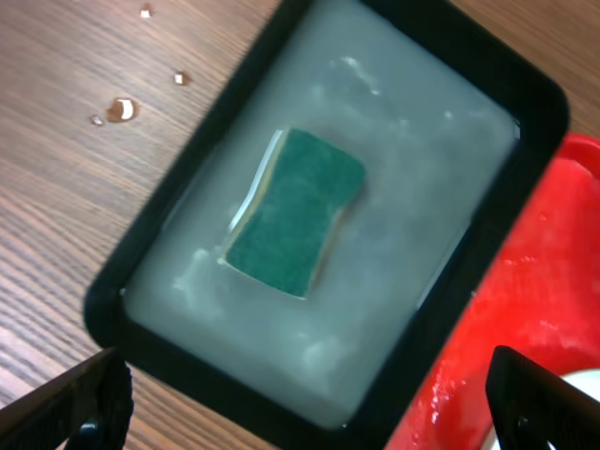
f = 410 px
how far in front of the tool tip is the green sponge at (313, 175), along the approach 156 mm
lateral delta fingertips to the green sponge 3 mm to the right
